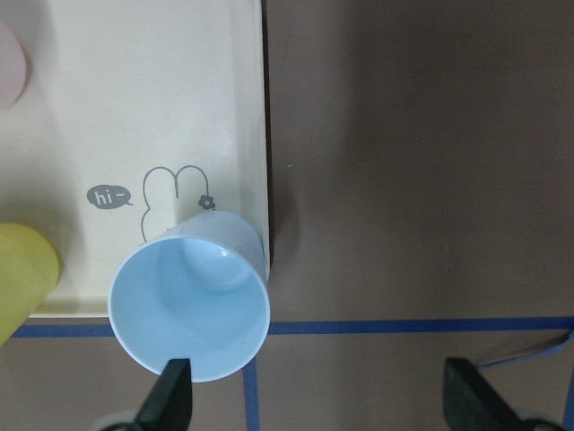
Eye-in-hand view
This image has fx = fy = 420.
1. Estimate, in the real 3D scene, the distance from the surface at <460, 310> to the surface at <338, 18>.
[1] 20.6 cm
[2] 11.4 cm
[1] 20.6 cm
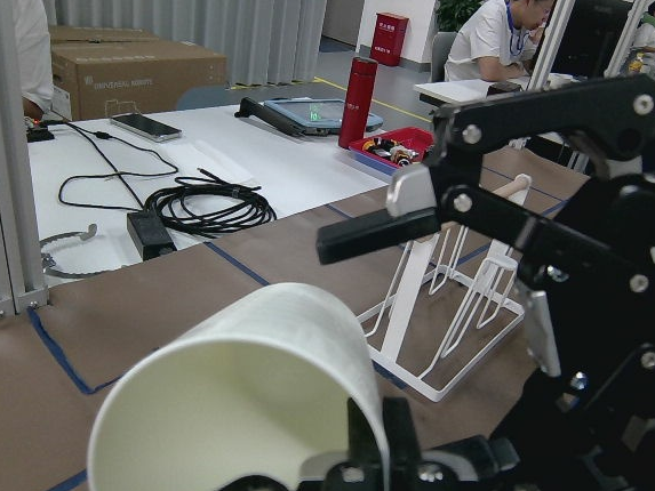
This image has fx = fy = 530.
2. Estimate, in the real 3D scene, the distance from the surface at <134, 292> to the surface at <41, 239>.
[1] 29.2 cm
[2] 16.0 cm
[1] 29.2 cm
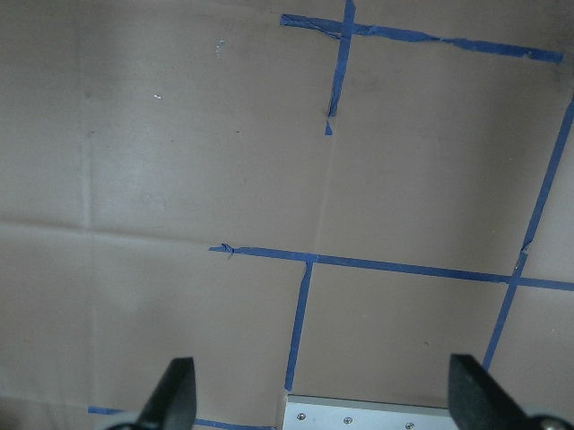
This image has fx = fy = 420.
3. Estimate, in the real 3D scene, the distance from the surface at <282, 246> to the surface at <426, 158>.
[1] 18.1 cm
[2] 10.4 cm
[1] 18.1 cm
